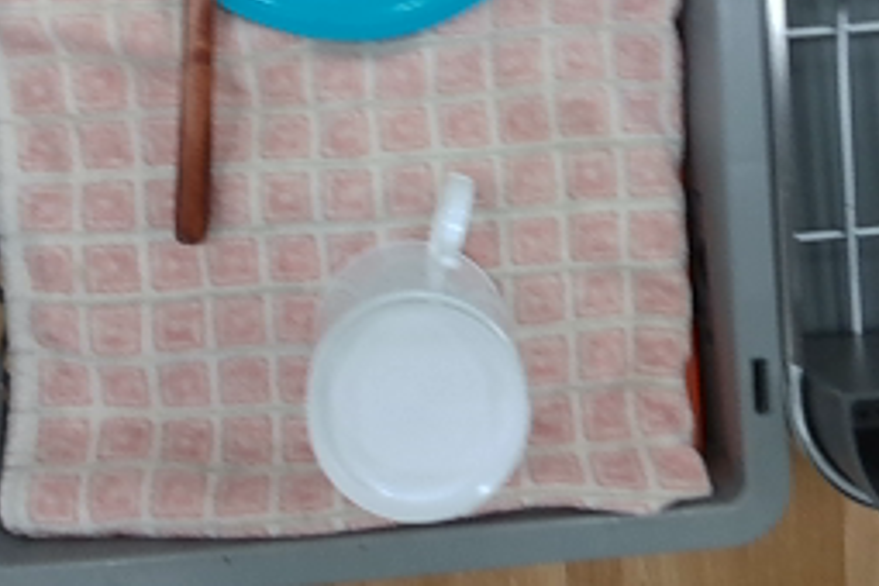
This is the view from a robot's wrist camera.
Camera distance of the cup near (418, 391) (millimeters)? 314
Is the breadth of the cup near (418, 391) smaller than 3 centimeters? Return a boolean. false
